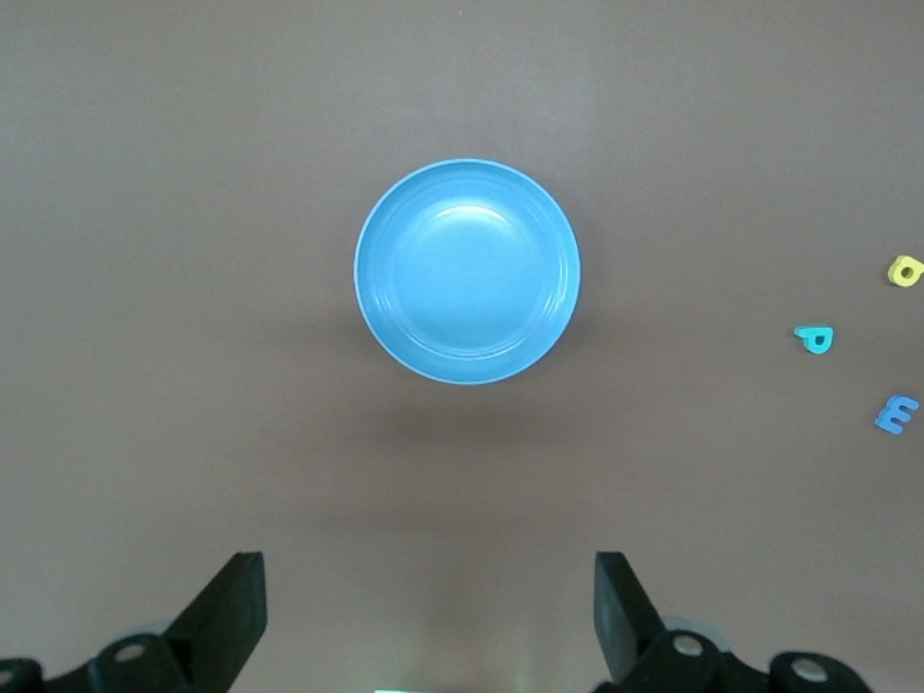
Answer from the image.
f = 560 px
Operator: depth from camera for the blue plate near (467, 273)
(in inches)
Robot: About 20.0 inches.
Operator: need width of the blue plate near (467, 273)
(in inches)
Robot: About 7.8 inches.
